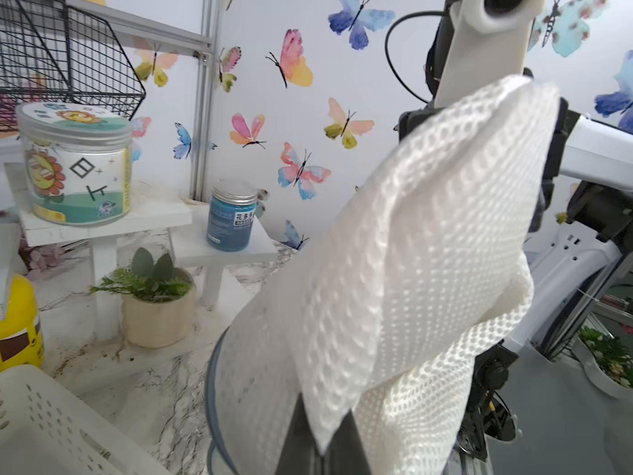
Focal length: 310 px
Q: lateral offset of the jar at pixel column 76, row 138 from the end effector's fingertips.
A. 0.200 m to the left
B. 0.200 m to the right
A
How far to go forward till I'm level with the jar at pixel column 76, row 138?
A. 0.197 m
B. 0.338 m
A
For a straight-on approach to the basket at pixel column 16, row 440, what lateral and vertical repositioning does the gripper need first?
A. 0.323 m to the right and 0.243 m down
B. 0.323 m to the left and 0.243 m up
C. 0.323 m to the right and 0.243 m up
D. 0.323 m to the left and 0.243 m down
D
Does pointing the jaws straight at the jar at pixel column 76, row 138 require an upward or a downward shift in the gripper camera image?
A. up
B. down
A
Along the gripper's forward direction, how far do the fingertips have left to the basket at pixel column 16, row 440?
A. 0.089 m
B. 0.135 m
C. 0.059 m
B
